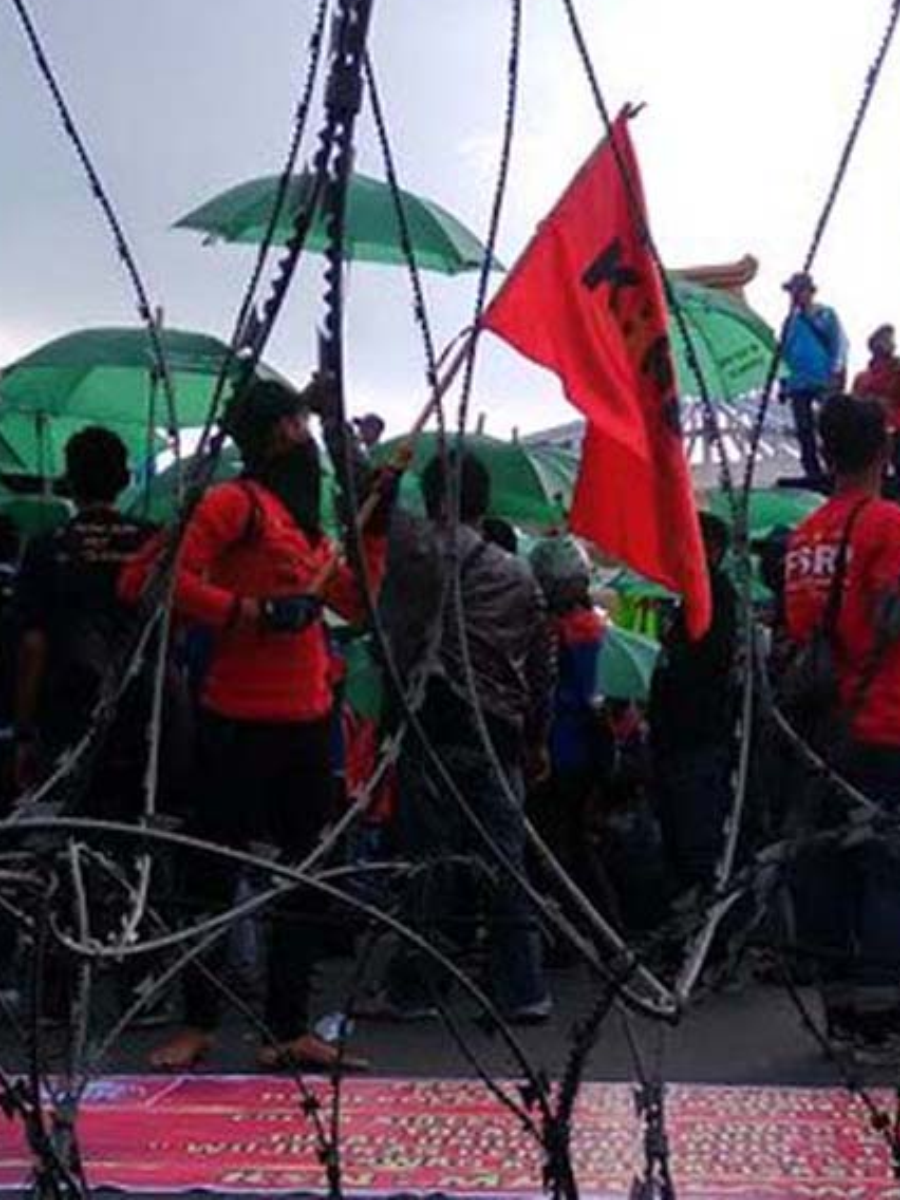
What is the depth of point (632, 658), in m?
9.234
